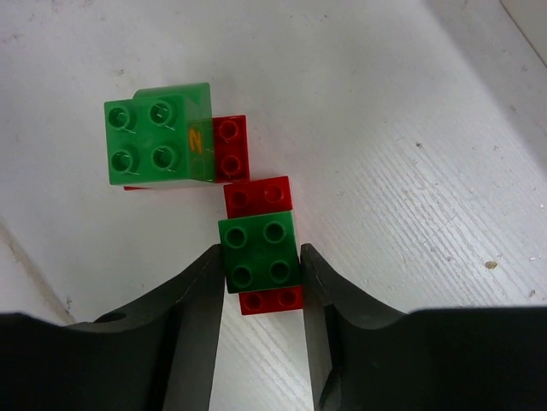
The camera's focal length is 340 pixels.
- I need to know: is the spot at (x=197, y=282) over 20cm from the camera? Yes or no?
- no
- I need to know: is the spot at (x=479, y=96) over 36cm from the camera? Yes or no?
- no
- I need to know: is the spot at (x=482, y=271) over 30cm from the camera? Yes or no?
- no
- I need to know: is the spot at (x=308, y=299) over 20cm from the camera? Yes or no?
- no
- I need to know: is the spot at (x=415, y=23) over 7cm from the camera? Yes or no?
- yes
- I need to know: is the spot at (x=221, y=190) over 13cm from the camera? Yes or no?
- yes
